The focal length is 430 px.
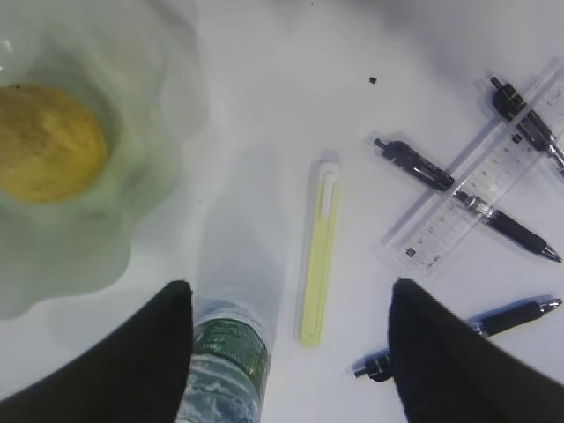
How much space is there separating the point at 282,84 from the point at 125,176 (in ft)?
0.418

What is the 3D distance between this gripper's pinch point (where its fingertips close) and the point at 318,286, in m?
0.185

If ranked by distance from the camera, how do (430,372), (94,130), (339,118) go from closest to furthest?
(430,372), (94,130), (339,118)

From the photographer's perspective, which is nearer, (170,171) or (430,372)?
(430,372)

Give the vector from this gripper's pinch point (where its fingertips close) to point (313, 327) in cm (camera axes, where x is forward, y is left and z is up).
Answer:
(18.2, -1.9, -5.9)

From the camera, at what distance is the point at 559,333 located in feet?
0.984

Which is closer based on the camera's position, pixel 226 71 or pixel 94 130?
pixel 94 130

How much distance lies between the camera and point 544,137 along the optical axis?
0.287m

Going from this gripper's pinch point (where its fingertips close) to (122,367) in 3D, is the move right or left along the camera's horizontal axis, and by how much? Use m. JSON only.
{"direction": "left", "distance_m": 0.031}

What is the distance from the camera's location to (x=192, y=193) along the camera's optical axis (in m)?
0.308

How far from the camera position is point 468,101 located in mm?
294

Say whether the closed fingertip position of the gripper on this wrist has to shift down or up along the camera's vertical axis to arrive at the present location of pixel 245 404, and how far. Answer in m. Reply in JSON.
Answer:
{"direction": "down", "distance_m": 0.068}

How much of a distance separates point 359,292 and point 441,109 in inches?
5.39

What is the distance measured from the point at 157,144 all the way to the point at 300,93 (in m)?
0.107

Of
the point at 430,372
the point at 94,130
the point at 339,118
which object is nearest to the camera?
the point at 430,372

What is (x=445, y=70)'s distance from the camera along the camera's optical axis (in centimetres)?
29.4

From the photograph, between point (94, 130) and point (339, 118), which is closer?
point (94, 130)

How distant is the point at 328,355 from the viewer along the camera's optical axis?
1.011 ft

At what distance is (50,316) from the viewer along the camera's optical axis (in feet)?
1.043

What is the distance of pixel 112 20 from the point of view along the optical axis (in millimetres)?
287

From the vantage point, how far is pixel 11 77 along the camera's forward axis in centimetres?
30.5

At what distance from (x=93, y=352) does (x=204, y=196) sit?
22.7cm

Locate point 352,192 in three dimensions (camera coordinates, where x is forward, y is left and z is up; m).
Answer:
(0.301, -0.048, 0.003)

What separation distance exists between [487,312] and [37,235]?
32.2cm

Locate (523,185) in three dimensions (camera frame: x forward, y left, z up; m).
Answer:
(0.292, -0.160, 0.008)

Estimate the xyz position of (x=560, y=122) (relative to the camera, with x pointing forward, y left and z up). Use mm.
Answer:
(288, -183, 49)

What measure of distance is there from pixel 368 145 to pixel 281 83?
7.4cm
